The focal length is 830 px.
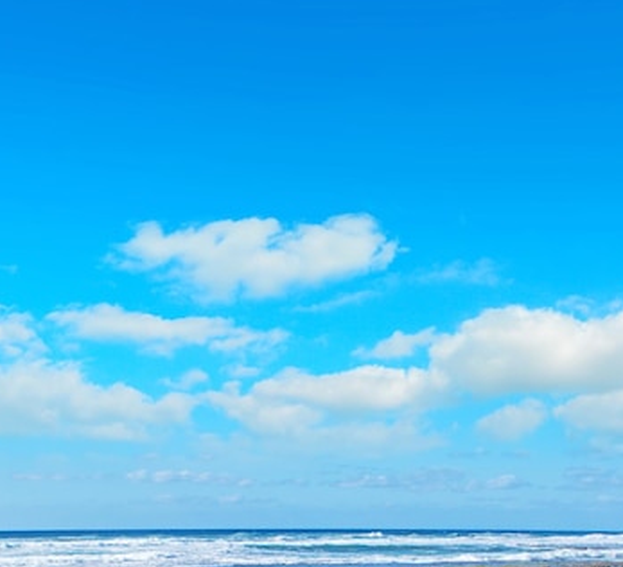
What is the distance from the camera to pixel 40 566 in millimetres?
35366

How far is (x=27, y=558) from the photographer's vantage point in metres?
42.0

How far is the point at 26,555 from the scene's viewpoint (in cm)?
4660

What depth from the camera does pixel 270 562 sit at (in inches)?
1568

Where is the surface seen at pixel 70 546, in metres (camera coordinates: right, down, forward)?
(-18.26, 20.08, 61.33)

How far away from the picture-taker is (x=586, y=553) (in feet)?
172

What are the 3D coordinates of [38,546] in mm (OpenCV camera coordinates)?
(-21177, 20533, 62720)

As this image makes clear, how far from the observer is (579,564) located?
38335 millimetres

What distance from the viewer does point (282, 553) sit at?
50.5 metres

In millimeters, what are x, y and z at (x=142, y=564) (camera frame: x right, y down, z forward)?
(-8031, 13443, 38360)

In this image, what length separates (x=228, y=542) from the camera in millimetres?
74428

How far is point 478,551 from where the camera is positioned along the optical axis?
179 feet
